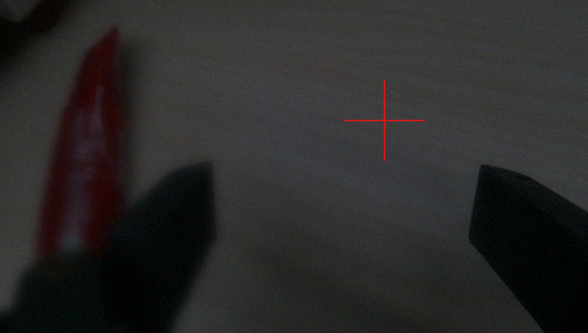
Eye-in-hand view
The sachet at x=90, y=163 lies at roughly 12.7 cm from the camera.
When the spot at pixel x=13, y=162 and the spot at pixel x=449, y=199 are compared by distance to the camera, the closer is the spot at pixel x=449, y=199.
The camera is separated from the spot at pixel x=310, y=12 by 16.6 cm.
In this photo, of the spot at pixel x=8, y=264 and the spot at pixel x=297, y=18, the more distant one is the spot at pixel x=297, y=18.
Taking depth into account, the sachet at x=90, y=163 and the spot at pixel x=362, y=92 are 10.7 cm apart.
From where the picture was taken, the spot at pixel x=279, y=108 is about 14.4 cm away.
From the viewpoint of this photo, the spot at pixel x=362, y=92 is 14.4 cm away.
